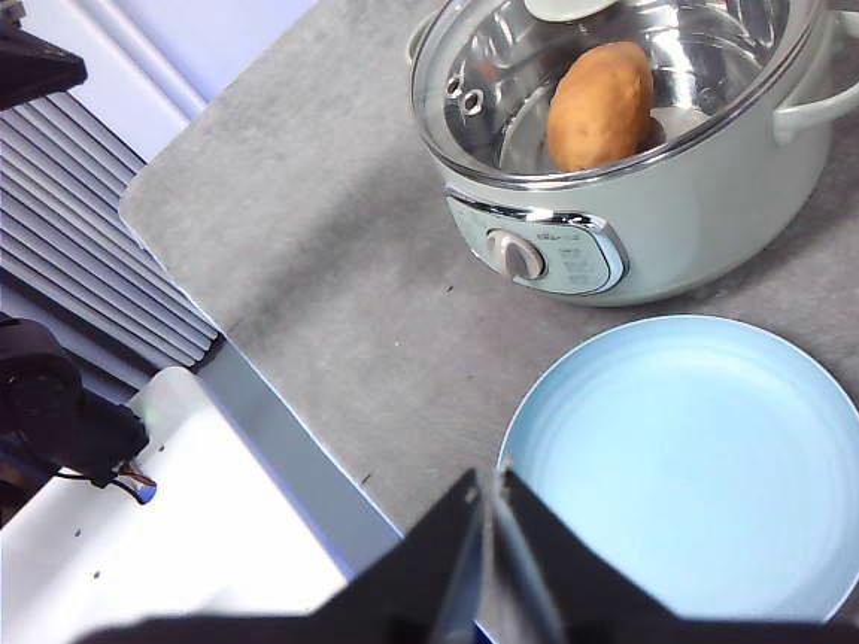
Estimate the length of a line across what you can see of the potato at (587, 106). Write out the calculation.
Physical size ≈ 6.2 cm
Edges: (551, 106), (650, 106)
Size in the image = 650 - 551 = 99 px
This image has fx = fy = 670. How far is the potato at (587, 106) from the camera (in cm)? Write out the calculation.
Depth = focal length × physical size / size in the image = 670 × 6.2 / 99 = 42.0 cm
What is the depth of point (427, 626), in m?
0.07
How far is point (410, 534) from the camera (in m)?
0.10
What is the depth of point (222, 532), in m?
0.50
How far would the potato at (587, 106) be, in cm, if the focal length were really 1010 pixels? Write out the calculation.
Depth = focal length × physical size / size in the image = 1010 × 6.2 / 99 = 63.3 cm
